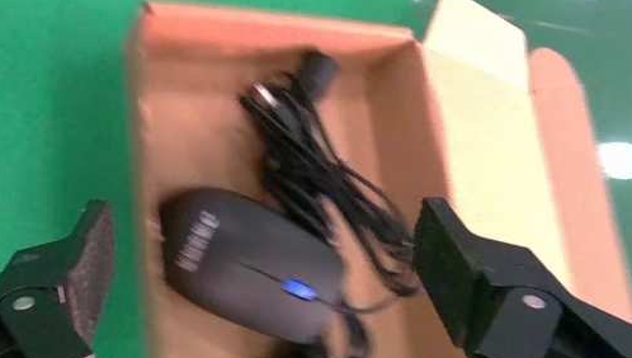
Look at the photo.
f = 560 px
In this image, which is closer: the spot at (579, 316) or the spot at (138, 213)?
Answer:
the spot at (579, 316)
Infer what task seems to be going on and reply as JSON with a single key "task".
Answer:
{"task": "packing or unpacking a computer mouse and its cable in a cardboard box"}
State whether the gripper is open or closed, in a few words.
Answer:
The gripper is open.
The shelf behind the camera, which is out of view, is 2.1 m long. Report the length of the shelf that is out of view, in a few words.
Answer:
2.1 m
Give the depth of the spot at (29, 53) relative to the camera. Answer in millimeters. Roughly is fine. Don't use digits.
Answer:
two hundred eighty-four millimetres
Which has the larger depth value, the mouse at (250, 268) or the spot at (57, 260)?
Answer:
the mouse at (250, 268)
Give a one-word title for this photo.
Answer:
Unboxing
